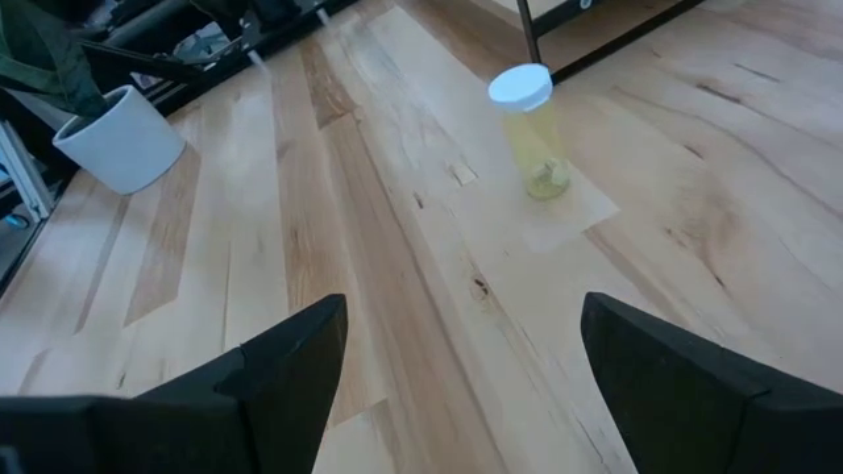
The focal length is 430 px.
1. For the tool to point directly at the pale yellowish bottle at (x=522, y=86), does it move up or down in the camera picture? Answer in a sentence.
Head up to aim at the pale yellowish bottle.
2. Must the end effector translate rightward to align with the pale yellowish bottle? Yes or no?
yes
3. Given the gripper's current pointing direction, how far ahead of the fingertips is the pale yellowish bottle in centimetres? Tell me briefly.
Looks like 9.4 cm.
